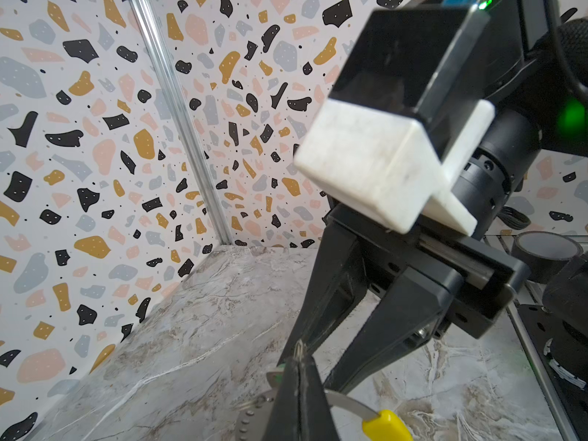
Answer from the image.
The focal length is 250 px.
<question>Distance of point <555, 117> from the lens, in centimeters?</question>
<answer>About 14.5 cm.</answer>
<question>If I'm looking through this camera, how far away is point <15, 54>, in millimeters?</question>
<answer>About 425 mm.</answer>
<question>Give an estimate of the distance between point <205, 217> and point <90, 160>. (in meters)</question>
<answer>Estimated: 0.335 m.</answer>
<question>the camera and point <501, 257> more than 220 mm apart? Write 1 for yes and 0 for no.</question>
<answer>0</answer>
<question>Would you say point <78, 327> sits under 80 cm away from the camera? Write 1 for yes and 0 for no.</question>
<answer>1</answer>
